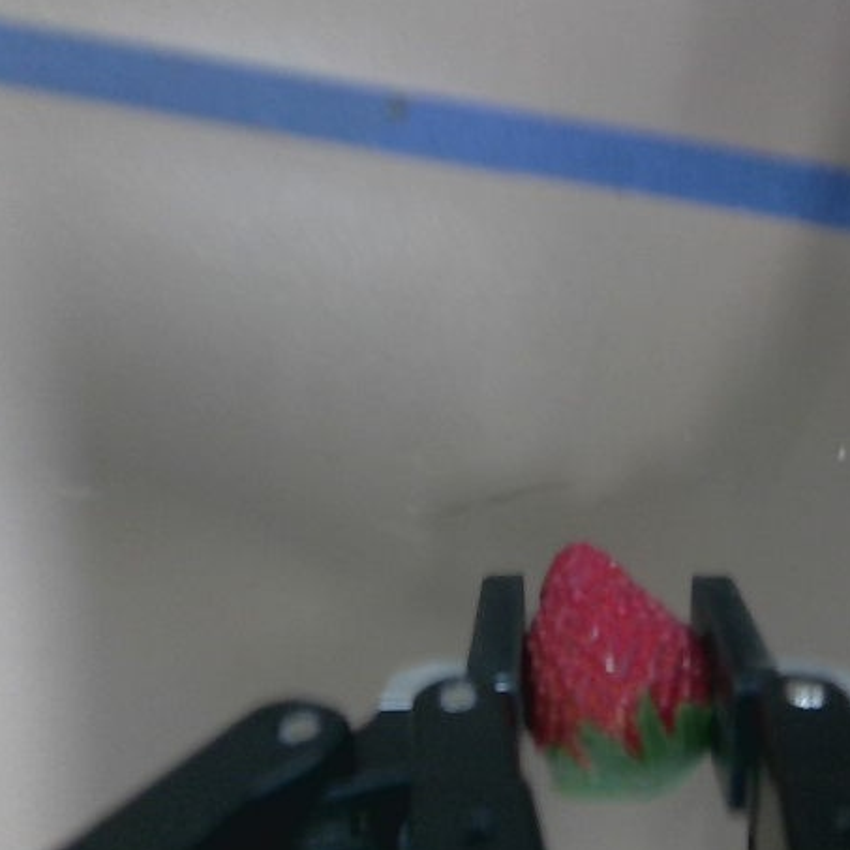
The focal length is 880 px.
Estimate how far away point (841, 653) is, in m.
0.17
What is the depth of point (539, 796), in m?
0.18
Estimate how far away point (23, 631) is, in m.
0.17
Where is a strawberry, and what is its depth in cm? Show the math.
Location: (605, 685)
Opposite edges: (611, 558), (623, 792)
Span in pixels = √((623 - 611)² + (792 - 558)²) = 234 px
Physical span ≈ 3.9 cm
Distance from the camera = focal length × physical span / span in pixels = 880 × 3.9 / 234 = 14.7 cm
